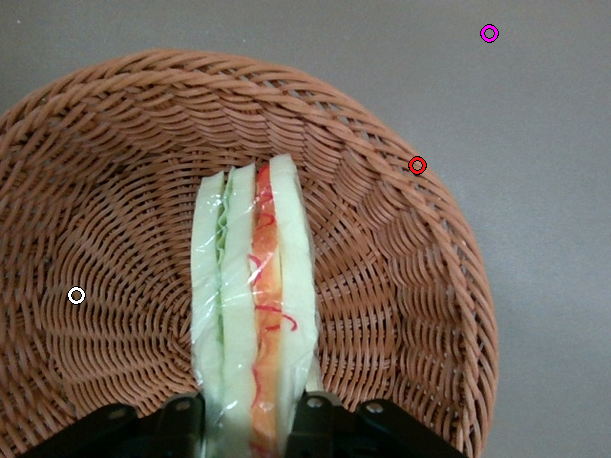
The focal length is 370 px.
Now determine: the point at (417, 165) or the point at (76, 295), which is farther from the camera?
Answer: The point at (76, 295) is deeper.
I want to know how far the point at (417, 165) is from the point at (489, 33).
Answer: That's roughly 11.0 cm.
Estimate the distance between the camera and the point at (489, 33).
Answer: Approximately 20.8 cm.
